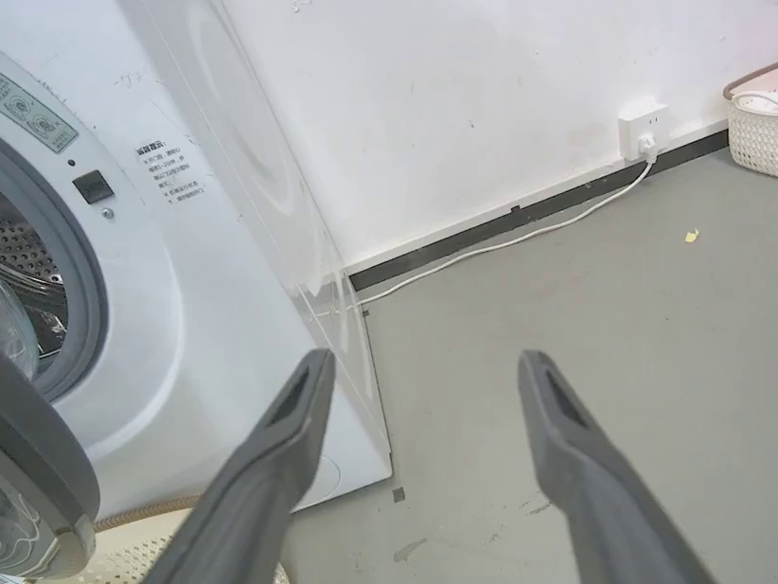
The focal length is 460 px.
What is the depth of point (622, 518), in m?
0.07
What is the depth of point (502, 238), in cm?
103.4
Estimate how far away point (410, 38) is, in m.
0.80
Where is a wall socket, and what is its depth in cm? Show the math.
Location: (645, 116)
Endpoints: (619, 129), (669, 129)
Size in pixels = 669 - 619 = 50 px
Physical size ≈ 10.5 cm
Distance = focal length · physical size / size in pixels = 460 · 10.5 / 50 = 96.6 cm
